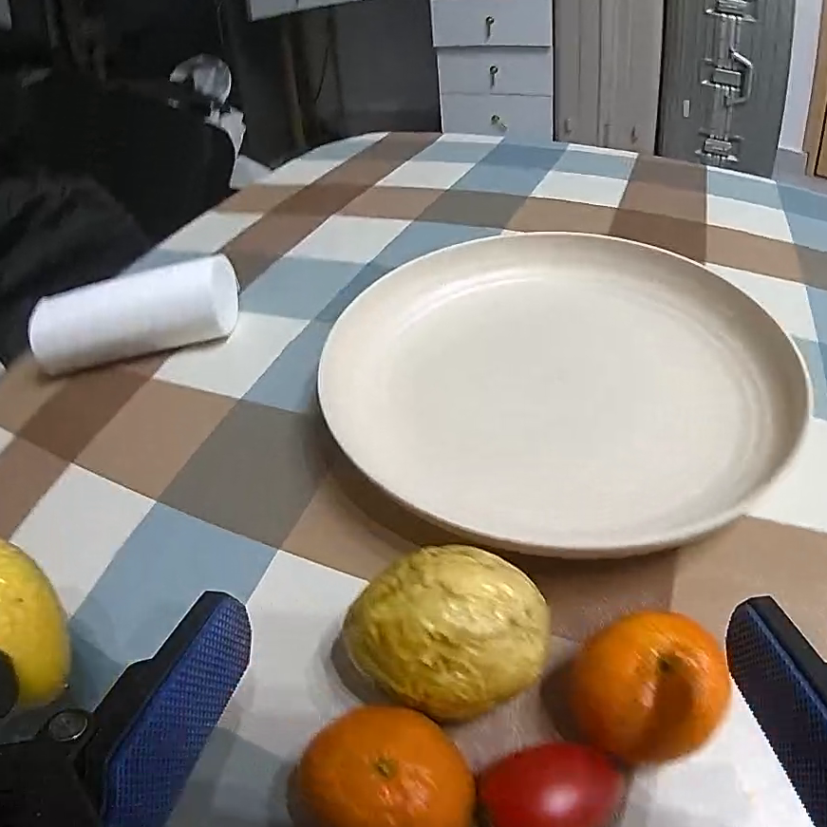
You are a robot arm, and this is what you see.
<question>I need to know whether the yellow fruit at pixel <451, 631> is narrow enough for fingers that open to 1 inch. Is it?
a: Yes
b: No</question>
<answer>b</answer>
<question>Which is it in the photo: is the yellow fruit at pixel <451, 631> to the left or to the right of the white paper roll at pixel <172, 306>?
a: right
b: left</question>
<answer>a</answer>
<question>To reach where the plate at pixel <541, 391> sits, must the yellow fruit at pixel <451, 631> move closer to the camera or farther from the camera?
a: farther
b: closer</question>
<answer>a</answer>
<question>Seen from the wrist camera, is moving the plate at pixel <541, 391> toward the white paper roll at pixel <172, 306> a move to the right or to the left?
a: left
b: right</question>
<answer>a</answer>
<question>With the camera as the reference point, is the yellow fruit at pixel <451, 631> farther or closer than the white paper roll at pixel <172, 306>?
a: closer
b: farther</question>
<answer>a</answer>
<question>To head to the yellow fruit at pixel <451, 631>, should the plate at pixel <541, 391> move down or up in the image?
a: up
b: down</question>
<answer>b</answer>
